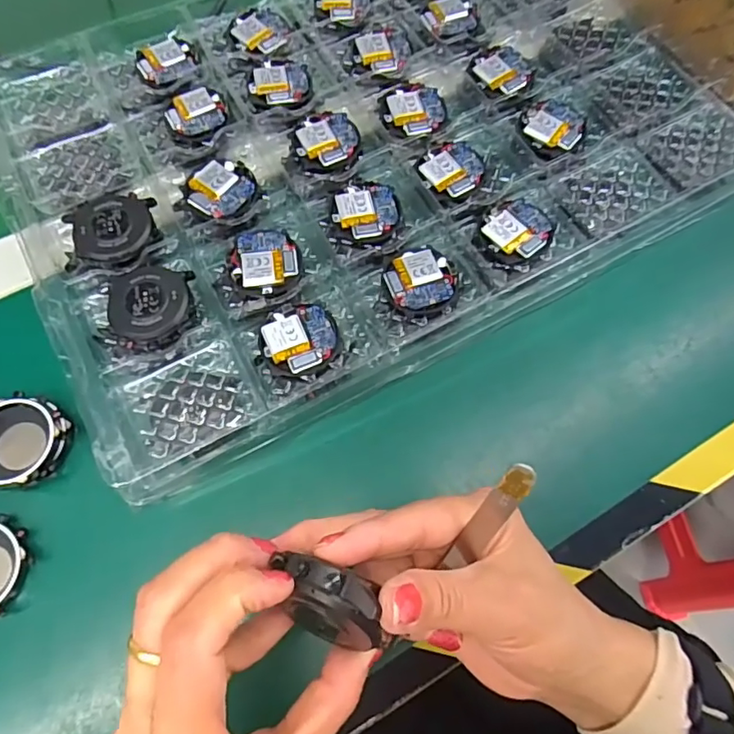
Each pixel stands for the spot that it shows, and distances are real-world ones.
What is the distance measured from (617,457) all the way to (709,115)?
0.781 feet

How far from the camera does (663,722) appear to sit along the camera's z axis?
0.701ft

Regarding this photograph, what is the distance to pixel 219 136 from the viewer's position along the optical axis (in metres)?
0.34

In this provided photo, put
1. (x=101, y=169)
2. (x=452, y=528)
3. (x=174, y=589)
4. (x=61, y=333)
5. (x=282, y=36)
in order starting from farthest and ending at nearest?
1. (x=282, y=36)
2. (x=101, y=169)
3. (x=61, y=333)
4. (x=452, y=528)
5. (x=174, y=589)

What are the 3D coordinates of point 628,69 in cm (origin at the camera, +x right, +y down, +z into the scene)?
(17.9, -20.4, 36.7)

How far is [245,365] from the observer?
0.948ft

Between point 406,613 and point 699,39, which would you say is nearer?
point 406,613

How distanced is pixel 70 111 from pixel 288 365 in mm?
239

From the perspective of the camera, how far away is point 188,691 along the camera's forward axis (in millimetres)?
150

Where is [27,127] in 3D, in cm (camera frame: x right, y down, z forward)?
(-22.0, -15.5, 34.8)

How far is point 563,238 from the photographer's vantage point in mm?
317

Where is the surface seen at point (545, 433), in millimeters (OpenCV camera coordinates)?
(101, 38, 302)

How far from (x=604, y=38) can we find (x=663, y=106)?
0.228 ft

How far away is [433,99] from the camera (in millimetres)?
353

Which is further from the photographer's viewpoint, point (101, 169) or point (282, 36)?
point (282, 36)

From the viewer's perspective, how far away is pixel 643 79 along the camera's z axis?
1.196 feet

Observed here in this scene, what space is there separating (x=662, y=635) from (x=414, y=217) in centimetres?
24.9

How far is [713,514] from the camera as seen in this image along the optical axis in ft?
3.39

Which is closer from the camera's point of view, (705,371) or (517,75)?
(705,371)

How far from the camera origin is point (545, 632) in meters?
0.19

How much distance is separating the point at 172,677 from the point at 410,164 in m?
0.29

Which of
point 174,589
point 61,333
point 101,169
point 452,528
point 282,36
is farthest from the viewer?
point 282,36

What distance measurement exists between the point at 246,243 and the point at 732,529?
1.10 m
